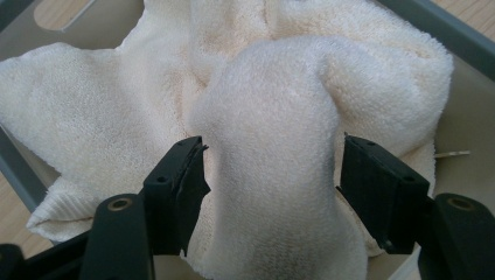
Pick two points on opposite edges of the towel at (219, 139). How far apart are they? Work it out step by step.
Physical span: about 21.3 cm
Edge pixels: (19, 139), (432, 139)
Span in pixels = 432 - 19 = 413 px
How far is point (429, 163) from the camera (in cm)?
13.7
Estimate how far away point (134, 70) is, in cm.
16.7
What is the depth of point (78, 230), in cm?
12.1
